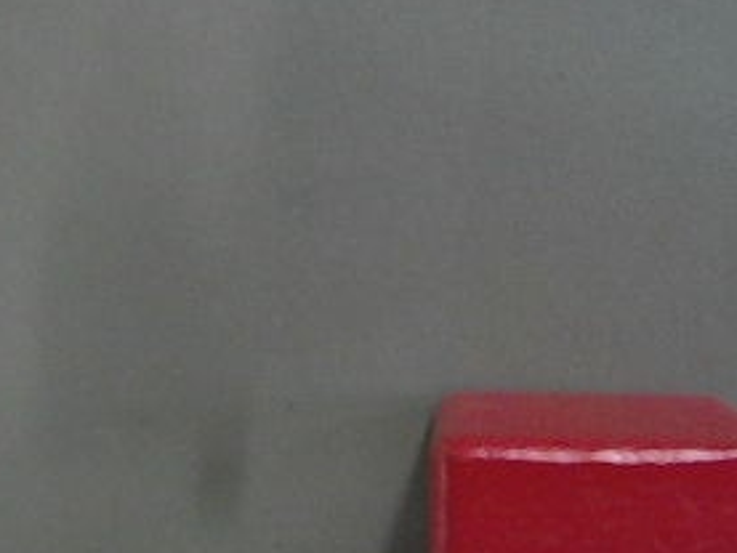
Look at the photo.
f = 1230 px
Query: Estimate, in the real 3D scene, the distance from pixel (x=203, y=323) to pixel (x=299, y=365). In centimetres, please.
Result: 2 centimetres
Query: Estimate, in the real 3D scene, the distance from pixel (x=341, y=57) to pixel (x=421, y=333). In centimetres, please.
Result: 5 centimetres
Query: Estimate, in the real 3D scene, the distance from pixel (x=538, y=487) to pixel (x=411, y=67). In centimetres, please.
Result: 8 centimetres
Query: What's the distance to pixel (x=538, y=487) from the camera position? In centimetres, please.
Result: 17 centimetres
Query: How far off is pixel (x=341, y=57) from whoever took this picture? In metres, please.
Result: 0.22 metres
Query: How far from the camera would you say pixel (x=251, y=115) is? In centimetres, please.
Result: 22 centimetres
